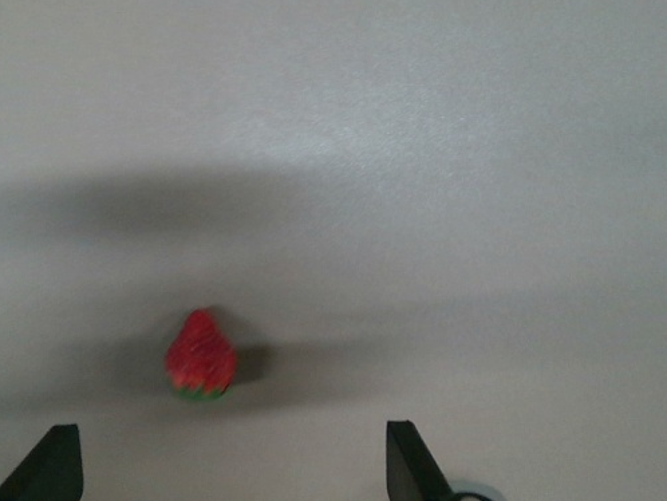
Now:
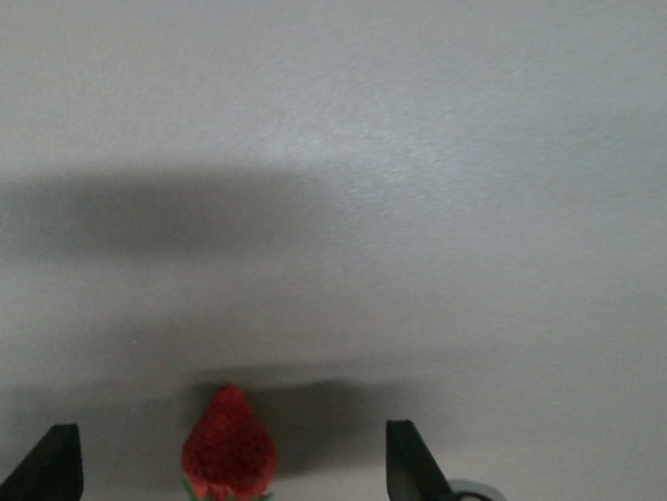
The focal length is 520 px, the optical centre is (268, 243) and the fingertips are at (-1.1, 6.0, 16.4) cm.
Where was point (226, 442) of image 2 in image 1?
[197, 347]
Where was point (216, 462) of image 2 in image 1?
[189, 362]
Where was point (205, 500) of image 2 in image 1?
[180, 388]
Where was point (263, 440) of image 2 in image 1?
[227, 345]
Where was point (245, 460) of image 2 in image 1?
[212, 359]
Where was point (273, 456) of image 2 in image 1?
[236, 356]
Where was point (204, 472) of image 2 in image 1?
[180, 369]
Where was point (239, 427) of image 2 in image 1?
[207, 337]
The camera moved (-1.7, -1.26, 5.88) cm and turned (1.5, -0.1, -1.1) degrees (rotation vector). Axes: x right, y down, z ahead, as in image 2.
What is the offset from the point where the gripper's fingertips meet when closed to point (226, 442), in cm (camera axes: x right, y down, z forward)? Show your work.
Same point in image 1: (197, 347)
Lens distortion: small
Corrected for the turn = (197, 347) rotated by (-1.5, 0.1, 1.1) degrees = (195, 360)
Shift in y = 360 - 442 = -82 px
Pixels from centre = 360 - 243 = 117 px
Depth = (focal length · move down - pixels from centre · move ahead) / shift = (520 · (-1.26) - 117 · 5.88) / (-82) = (-655.2 - 687.96) / (-82) = -1343.16 / (-82) = 16.4 cm
Right of the camera = (x - centre x) · depth / focal length = (226 - 268) · 16.4 / 520 = -1.3 cm
Down from the camera = (y - centre y) · depth / focal length = (442 - 243) · 16.4 / 520 = 6.3 cm
From the fingertips = (right, down, depth) - fingertips = (-1.3, 6.3, 16.4) - (-1.1, 6.0, 16.4) = (-0.2, 0.3, 0.0) cm
Would the fingertips close on that exact spot? yes
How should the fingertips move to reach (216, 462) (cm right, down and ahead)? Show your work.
Same point in image 1: (189, 362)
Lens distortion: small
Corrected for the turn = (189, 362) rotated by (-1.5, 0.1, 1.1) degrees = (187, 375)
Shift in y = 375 - 462 = -87 px
Pixels from centre = 375 - 243 = 132 px
Depth = (focal length · move down - pixels from centre · move ahead) / shift = (520 · (-1.26) - 132 · 5.88) / (-87) = (-655.2 - 776.16) / (-87) = -1431.36 / (-87) = 16.5 cm
Right of the camera = (x - centre x) · depth / focal length = (216 - 268) · 16.5 / 520 = -1.6 cm
Down from the camera = (y - centre y) · depth / focal length = (462 - 243) · 16.5 / 520 = 6.9 cm
From the fingertips = (right, down, depth) - fingertips = (-1.6, 6.9, 16.5) - (-1.1, 6.0, 16.4) = (-0.5, 0.9, 0.1) cm
Would the fingertips close on that exact spot? yes
